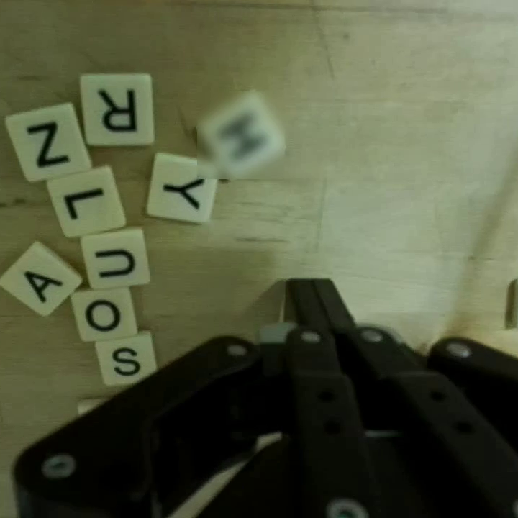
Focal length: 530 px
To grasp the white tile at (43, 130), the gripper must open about 0.019 m.
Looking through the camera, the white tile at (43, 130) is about 0.143 m away.
